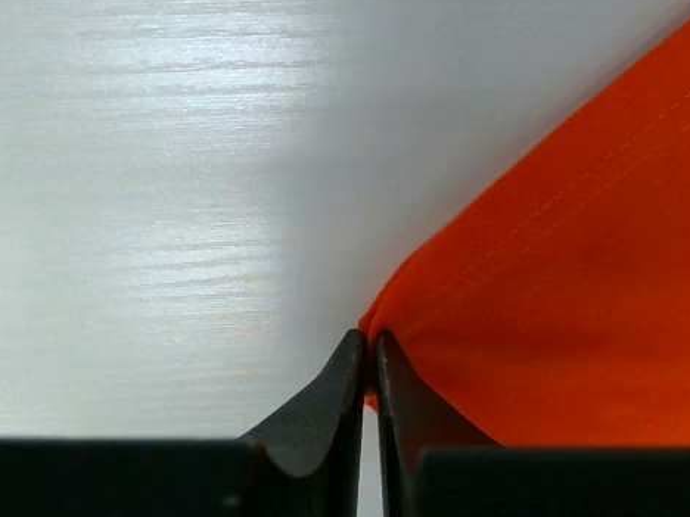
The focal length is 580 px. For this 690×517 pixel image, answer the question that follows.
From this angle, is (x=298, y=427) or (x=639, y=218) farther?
(x=639, y=218)

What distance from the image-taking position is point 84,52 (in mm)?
125

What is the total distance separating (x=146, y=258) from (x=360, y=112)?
6.3cm

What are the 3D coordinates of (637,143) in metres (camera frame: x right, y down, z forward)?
(0.067, -0.026, 0.129)

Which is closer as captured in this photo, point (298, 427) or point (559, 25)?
point (298, 427)

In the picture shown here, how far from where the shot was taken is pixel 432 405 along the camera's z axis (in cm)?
9.3

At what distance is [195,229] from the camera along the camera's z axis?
14.0cm

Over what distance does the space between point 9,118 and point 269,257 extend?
64mm

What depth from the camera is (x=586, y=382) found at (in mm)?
151

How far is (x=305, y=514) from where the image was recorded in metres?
0.045

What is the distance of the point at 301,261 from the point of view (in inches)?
5.59

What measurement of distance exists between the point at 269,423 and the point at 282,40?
0.259ft

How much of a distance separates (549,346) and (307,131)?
0.082 meters

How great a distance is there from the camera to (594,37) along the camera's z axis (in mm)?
120

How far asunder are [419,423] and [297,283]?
6.6 cm

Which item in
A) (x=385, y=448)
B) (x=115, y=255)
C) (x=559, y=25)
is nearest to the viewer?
(x=385, y=448)

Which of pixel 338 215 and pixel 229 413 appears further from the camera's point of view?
pixel 229 413

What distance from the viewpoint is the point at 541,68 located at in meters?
0.123

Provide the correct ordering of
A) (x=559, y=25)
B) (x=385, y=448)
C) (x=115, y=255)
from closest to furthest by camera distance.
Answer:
(x=385, y=448) → (x=559, y=25) → (x=115, y=255)

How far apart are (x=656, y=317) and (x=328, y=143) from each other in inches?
3.74

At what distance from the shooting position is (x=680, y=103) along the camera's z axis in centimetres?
12.5

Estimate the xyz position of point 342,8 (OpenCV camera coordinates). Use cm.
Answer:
(0.0, -5.2, 12.0)

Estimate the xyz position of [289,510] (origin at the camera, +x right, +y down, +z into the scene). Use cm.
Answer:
(-0.4, 2.0, 4.5)
